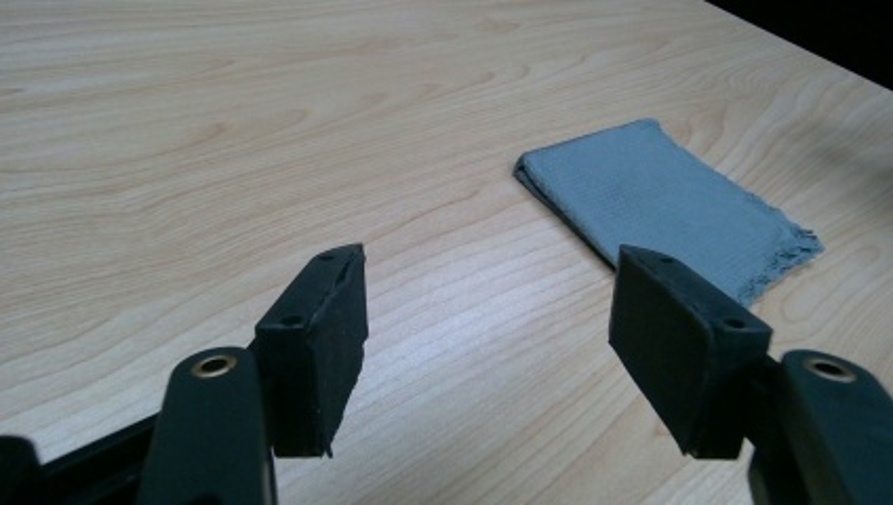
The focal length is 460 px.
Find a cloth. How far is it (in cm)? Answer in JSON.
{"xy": [668, 207], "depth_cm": 23.7}
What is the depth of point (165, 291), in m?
0.160
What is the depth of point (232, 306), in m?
0.160
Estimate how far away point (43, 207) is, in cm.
17.4
